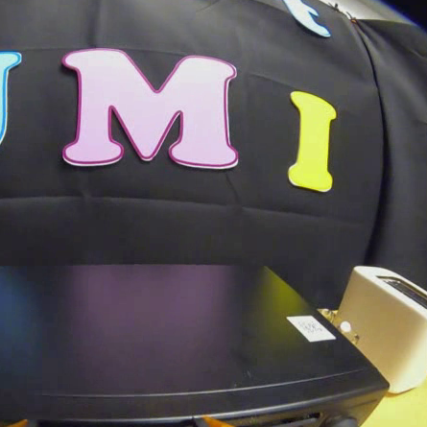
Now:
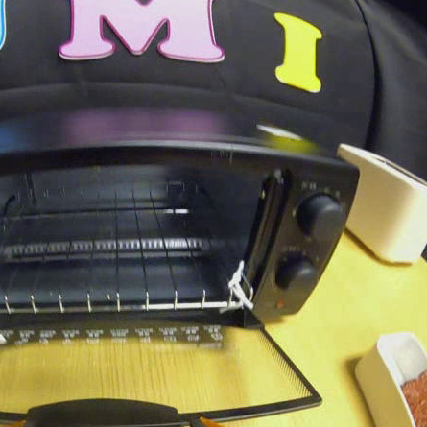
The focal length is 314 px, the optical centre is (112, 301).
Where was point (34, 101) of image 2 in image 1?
[35, 213]
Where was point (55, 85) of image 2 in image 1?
[58, 198]
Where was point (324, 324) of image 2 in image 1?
out of view
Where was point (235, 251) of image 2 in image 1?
out of view
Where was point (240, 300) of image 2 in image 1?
out of view
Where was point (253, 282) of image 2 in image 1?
out of view
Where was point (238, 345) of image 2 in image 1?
out of view
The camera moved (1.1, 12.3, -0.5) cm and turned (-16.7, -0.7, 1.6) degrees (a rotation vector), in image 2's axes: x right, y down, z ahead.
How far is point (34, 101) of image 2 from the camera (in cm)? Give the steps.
In image 1: (35, 213)
Lens distortion: too large to triangulate
Depth: about 51.3 cm
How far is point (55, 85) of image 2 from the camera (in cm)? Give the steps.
In image 1: (58, 198)
Lens distortion: too large to triangulate
Depth: about 49.2 cm
